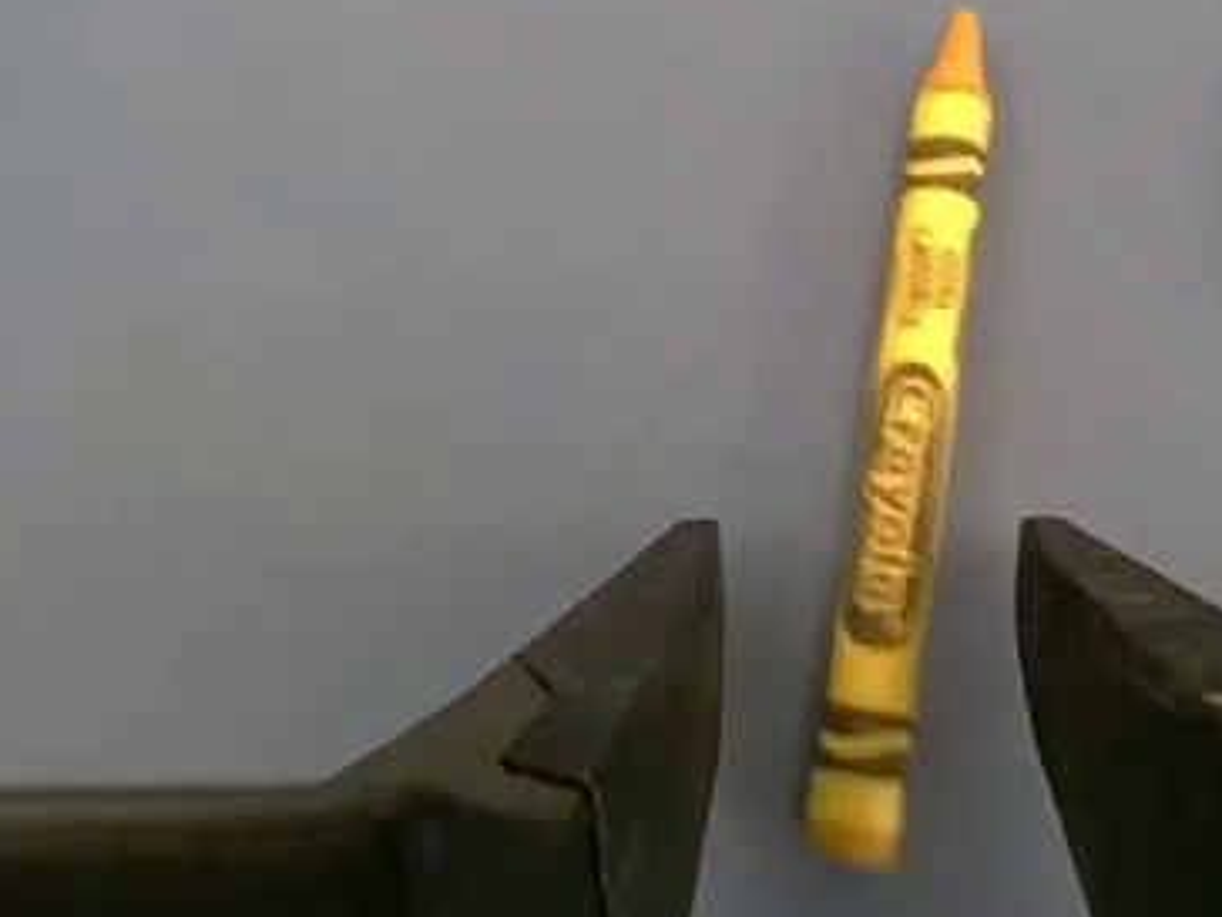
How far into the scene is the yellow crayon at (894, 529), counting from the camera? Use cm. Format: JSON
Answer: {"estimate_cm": 11.1}
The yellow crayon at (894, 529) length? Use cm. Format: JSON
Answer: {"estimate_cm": 9.3}
